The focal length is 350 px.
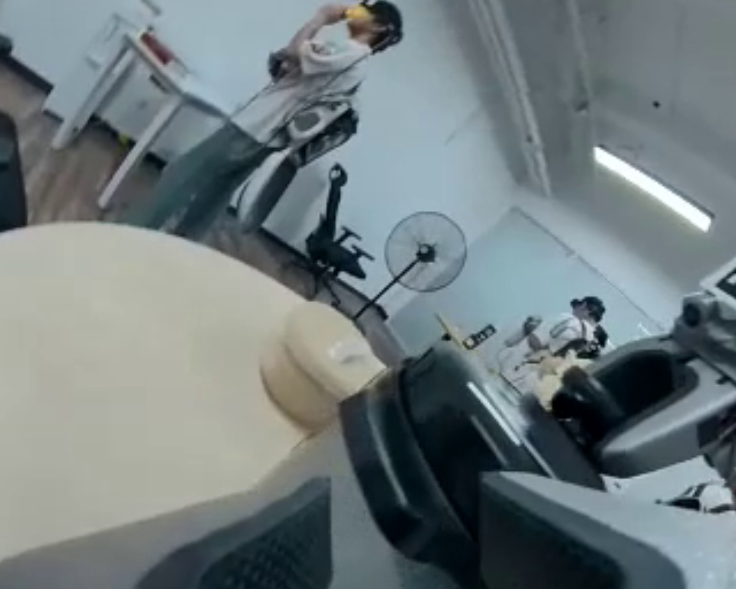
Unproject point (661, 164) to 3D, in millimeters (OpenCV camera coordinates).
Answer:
(3126, -1463, 2877)

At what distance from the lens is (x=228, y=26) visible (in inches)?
79.77

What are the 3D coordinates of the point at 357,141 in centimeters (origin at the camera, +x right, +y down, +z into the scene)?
(-11.3, -142.0, 309.5)

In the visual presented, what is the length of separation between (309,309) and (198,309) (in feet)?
0.502

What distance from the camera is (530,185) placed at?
4361mm

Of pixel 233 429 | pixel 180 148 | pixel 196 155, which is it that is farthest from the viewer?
pixel 180 148

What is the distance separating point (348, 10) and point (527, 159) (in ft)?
10.336

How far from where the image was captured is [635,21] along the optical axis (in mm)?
2057

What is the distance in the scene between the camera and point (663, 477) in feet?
7.908

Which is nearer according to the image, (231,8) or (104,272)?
(104,272)

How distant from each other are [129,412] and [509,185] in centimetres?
487.4

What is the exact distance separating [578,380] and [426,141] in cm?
365.7

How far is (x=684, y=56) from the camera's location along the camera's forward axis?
1.882 m

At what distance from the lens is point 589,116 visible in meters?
2.485

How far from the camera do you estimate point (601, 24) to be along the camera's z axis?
2400 mm

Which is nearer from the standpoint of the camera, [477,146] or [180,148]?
[180,148]

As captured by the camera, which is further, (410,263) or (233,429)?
(410,263)

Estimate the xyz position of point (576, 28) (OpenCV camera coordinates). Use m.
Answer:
(1.472, -1.998, 1.934)

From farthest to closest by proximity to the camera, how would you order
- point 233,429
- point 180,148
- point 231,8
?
point 180,148
point 231,8
point 233,429

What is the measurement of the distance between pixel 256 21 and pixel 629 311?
4297mm

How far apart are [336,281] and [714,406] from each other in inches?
155.52

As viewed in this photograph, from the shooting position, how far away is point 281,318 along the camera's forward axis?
598 mm

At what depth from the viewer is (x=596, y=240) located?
11.742 feet
